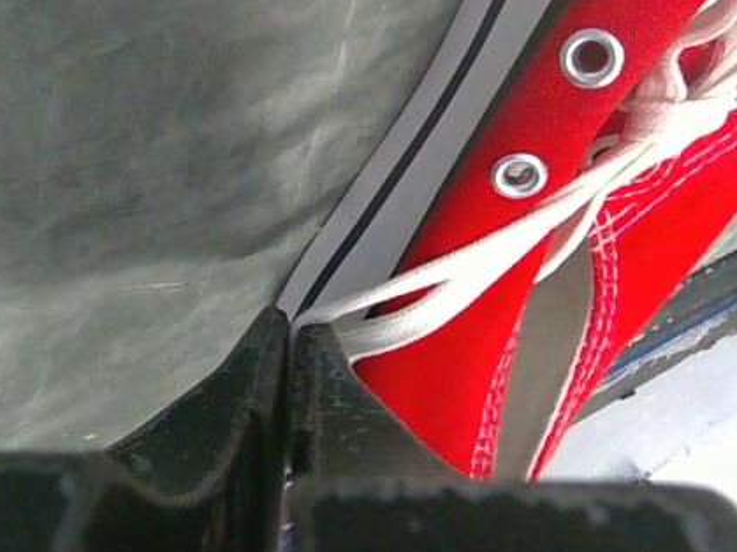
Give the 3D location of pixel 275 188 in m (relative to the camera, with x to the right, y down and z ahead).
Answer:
(-0.018, -0.017, 0.145)

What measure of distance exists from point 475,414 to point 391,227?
0.039m

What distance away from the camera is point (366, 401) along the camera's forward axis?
0.317ft

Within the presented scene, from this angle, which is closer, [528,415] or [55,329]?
[55,329]

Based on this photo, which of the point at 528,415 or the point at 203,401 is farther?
the point at 528,415

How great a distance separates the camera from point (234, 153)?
0.131 m

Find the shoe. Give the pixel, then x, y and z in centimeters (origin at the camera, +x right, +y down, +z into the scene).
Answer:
(639, 69), at (4.1, -3.1, 11.6)

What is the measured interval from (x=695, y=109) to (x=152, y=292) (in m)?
0.104

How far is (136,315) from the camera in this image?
0.497ft

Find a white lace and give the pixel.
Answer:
(428,294)

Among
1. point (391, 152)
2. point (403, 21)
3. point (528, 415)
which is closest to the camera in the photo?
point (403, 21)

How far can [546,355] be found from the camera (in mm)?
169

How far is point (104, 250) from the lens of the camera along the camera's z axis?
0.132 metres

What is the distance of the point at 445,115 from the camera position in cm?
14.0

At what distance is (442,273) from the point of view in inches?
5.12

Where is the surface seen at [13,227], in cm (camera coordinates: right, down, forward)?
(-5.6, -0.8, 11.7)

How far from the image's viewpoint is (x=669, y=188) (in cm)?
15.0

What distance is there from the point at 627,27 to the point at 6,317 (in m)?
0.113

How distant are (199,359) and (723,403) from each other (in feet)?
2.256
